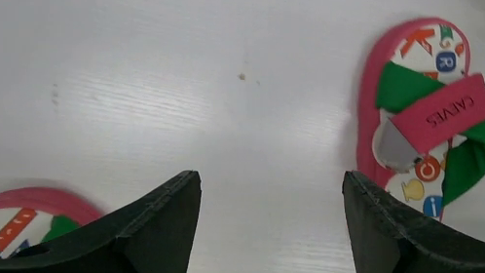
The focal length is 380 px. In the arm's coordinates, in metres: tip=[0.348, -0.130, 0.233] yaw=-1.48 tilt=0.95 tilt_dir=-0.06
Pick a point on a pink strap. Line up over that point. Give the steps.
Pink strap: pixel (462, 103)
Spot straight below the gripper: (232, 163)
Offset right in the image: about 0.188 m
Offset up in the image: about 0.050 m
Image right, in the arm's axes = (cos(yaw), sin(yaw)) = (cos(-1.48), sin(-1.48)) = (0.091, -0.996)
Image up, in the arm's axes = (-sin(yaw), cos(yaw)) = (0.996, 0.091)
Move = offset right * image right + offset up * image up = 0.188 * (0.091, -0.996) + 0.050 * (0.996, 0.091) = (0.067, -0.183) m
New position = tip + move = (0.348, -0.130) + (0.067, -0.183) = (0.415, -0.313) m
Length of the move = sqrt(0.067^2 + (-0.183)^2) = 0.195 m
Lined up before the move (within 0.02 m)? 0.195 >= 0.02, so no
